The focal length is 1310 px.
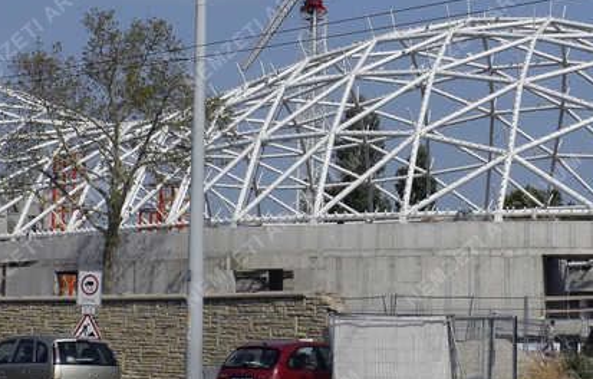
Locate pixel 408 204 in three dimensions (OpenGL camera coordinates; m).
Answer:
(4.07, -0.54, -48.14)

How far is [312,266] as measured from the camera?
43.1m

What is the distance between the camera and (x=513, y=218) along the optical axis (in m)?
45.0

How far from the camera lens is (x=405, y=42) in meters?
58.9

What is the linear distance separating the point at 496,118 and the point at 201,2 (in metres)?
29.9

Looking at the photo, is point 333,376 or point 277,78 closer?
point 333,376

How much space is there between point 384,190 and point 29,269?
15174 millimetres

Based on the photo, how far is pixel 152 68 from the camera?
132 ft

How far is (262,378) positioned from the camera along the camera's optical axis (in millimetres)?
25072

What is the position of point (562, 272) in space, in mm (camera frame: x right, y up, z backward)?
(9325, -2893, -46757)

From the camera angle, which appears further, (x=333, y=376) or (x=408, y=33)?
(x=408, y=33)

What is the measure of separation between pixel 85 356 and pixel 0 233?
41.9m

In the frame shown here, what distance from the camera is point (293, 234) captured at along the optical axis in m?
43.4

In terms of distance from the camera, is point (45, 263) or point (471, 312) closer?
point (471, 312)

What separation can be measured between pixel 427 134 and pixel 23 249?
642 inches

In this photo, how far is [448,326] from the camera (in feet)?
90.8

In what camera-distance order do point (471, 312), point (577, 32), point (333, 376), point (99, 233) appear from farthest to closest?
point (577, 32)
point (99, 233)
point (471, 312)
point (333, 376)

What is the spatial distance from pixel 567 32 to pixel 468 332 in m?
31.2

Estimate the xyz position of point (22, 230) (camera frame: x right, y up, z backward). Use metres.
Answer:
(-12.06, -1.80, -57.33)

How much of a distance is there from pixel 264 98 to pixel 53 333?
2253 cm

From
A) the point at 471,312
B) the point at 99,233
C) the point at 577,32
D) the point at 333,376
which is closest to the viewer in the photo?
the point at 333,376

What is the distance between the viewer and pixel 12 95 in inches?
1708

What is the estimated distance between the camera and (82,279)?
1122 inches
